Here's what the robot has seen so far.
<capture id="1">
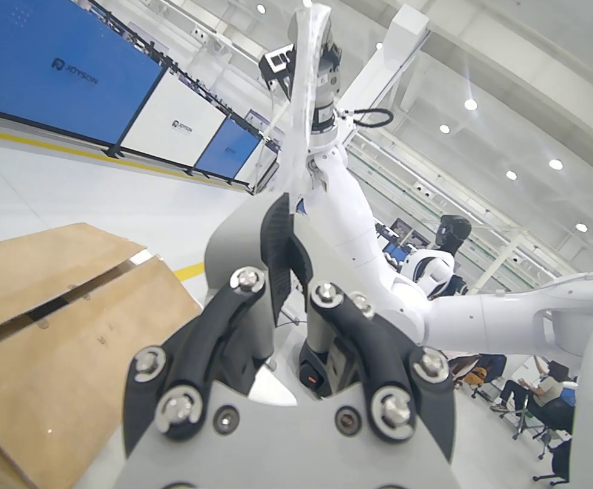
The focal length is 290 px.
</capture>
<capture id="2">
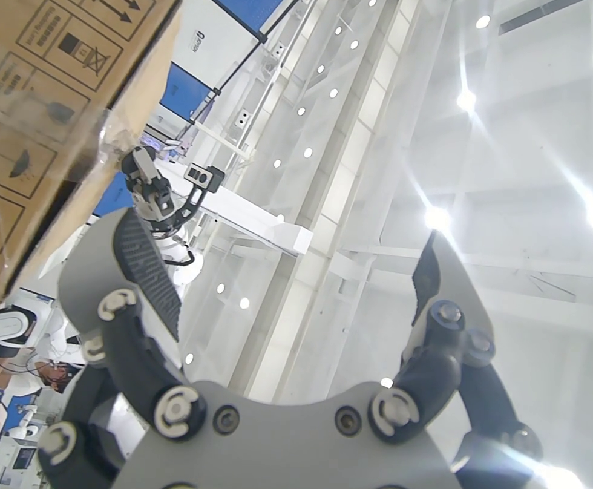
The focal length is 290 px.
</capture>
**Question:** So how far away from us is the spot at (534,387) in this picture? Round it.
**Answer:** Looking through the camera, the spot at (534,387) is about 3.9 m away.

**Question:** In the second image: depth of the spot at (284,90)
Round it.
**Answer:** In camera coordinates, the spot at (284,90) has a depth of 7.1 m.

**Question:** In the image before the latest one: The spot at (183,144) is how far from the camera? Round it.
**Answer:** In camera coordinates, the spot at (183,144) has a depth of 3.6 m.

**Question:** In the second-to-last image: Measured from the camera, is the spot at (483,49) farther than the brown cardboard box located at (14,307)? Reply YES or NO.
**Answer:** YES

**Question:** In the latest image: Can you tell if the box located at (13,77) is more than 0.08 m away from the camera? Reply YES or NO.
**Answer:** YES

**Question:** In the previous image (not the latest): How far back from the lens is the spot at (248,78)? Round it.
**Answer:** The camera sees the spot at (248,78) at a depth of 6.3 m.

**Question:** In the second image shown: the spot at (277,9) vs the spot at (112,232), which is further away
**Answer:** Out of the spot at (277,9) and the spot at (112,232), the one further from the camera is the spot at (277,9).

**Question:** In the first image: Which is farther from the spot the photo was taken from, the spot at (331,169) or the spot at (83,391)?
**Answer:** Between the spot at (83,391) and the spot at (331,169), the one that lies farther from the camera is the spot at (331,169).

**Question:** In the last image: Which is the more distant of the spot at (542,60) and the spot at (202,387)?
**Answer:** Comparing the spot at (202,387) and the spot at (542,60), the more distant object is the spot at (542,60).

